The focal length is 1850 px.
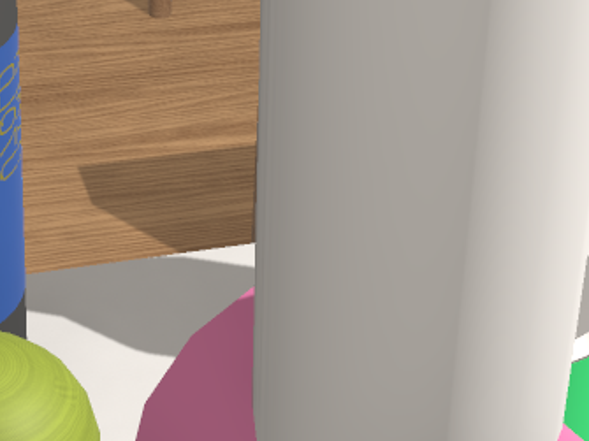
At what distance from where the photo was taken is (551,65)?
326 mm

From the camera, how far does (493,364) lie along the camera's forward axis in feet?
1.191

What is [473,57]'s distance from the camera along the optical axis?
0.320m

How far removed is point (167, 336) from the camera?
722mm

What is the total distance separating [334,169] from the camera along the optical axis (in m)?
0.341
